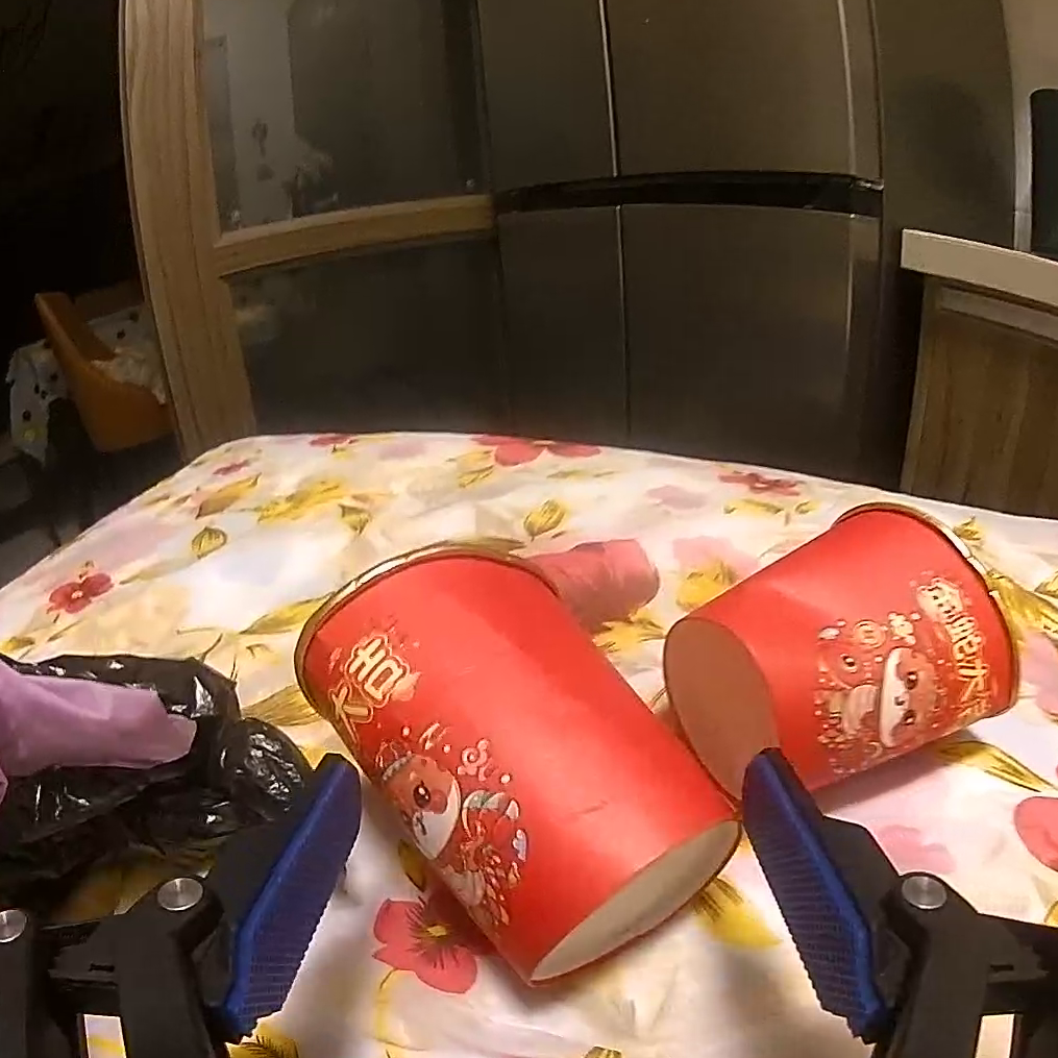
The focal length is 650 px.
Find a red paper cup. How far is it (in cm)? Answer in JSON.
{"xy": [570, 822], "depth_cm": 10.4}
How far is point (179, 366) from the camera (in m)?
0.867
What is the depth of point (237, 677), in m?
0.211
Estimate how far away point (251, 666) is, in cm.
21.6
